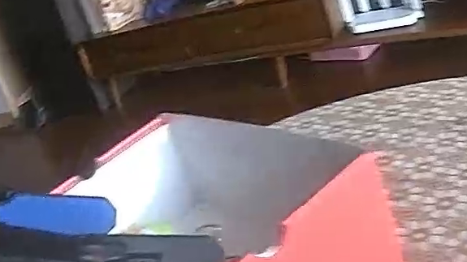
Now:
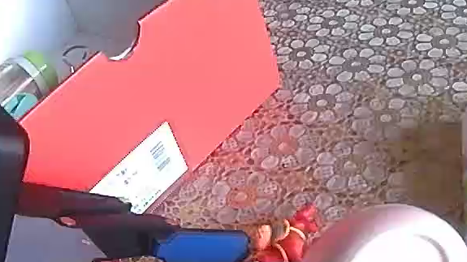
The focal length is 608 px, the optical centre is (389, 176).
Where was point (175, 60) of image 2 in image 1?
[316, 254]
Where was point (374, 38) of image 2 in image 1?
out of view
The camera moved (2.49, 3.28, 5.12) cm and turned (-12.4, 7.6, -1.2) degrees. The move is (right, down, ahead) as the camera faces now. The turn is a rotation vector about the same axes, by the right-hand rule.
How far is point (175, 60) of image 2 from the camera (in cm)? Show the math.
In image 1: (316, 254)
Lens distortion: too large to triangulate
Estimated depth ≈ 33.2 cm
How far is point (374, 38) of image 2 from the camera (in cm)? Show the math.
In image 1: out of view, so can't triangulate
Estimated depth ≈ 45.3 cm
